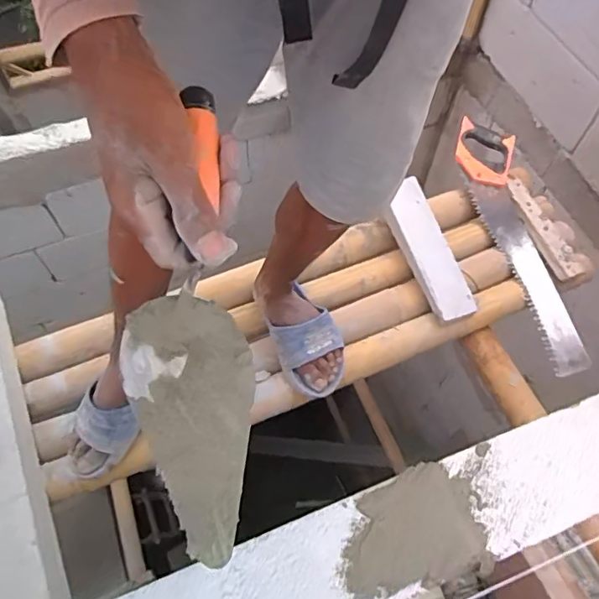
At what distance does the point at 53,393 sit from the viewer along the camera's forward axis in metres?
0.92

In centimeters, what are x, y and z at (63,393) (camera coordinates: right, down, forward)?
(-41.1, 16.3, 91.9)

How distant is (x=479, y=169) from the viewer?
1074 millimetres

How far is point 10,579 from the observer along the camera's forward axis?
713mm

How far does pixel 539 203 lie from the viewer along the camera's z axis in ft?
3.52

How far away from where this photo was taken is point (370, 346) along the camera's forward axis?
95.3cm

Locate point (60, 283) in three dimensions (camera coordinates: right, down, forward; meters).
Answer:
(-0.776, -0.053, 1.717)

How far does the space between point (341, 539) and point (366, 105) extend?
0.36 meters

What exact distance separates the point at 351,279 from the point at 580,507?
681 mm

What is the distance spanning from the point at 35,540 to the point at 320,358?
0.49 m

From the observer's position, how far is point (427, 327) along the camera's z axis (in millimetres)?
974

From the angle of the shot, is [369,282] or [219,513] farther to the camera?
[369,282]

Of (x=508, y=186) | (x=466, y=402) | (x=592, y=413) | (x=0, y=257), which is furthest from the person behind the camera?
(x=466, y=402)

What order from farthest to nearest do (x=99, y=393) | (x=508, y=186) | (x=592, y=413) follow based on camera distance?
(x=508, y=186) → (x=99, y=393) → (x=592, y=413)

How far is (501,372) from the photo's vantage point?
1.00 meters

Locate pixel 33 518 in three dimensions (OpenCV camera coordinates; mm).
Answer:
(-375, 309, 744)

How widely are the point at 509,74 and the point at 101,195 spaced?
1160 millimetres

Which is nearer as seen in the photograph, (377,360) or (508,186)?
(377,360)

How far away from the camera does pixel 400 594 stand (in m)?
0.35

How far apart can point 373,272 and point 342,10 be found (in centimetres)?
63.5

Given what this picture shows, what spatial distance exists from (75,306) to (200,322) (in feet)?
5.37

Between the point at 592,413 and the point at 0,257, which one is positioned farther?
the point at 0,257

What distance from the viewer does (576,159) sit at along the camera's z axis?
4.319 feet
